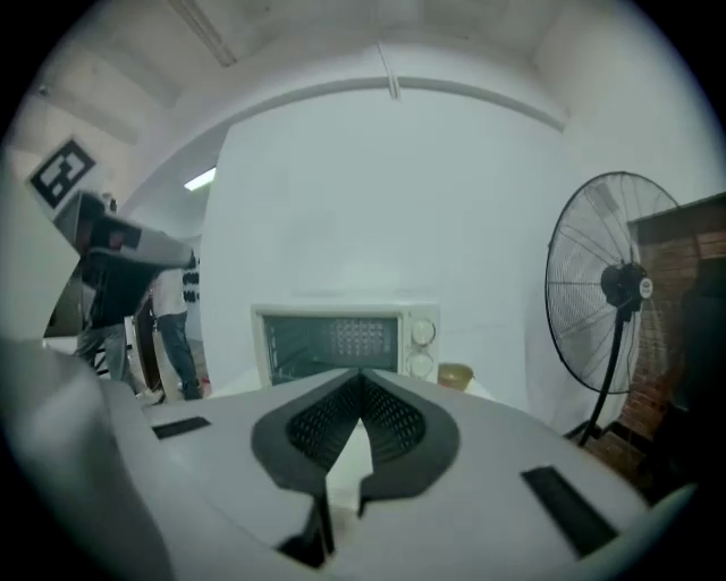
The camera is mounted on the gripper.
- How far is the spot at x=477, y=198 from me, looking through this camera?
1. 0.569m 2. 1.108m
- 1
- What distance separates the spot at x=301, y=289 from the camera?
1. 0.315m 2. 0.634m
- 2
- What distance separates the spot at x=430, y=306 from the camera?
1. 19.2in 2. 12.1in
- 2
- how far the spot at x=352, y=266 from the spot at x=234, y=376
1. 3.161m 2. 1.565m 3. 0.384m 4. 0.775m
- 4
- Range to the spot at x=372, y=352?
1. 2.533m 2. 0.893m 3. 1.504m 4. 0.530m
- 4
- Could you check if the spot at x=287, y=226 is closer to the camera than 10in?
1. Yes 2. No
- 2
